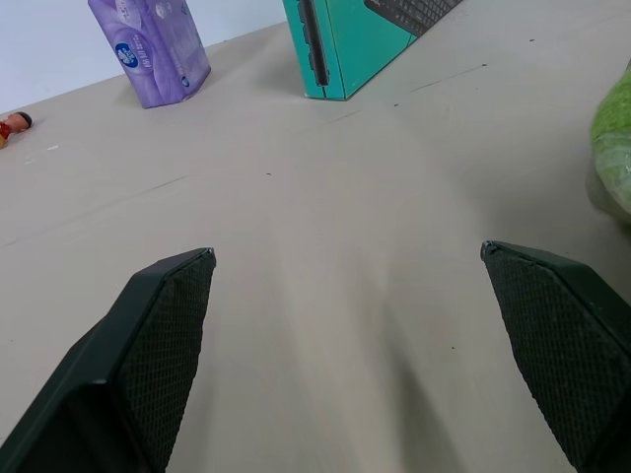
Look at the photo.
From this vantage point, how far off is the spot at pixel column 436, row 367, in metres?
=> 0.142 metres
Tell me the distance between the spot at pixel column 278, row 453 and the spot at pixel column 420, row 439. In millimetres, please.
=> 48 millimetres
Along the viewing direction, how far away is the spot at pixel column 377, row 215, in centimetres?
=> 21.3 centimetres
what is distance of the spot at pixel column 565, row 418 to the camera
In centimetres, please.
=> 6.9 centimetres
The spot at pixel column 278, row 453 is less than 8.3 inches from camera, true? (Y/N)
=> Y
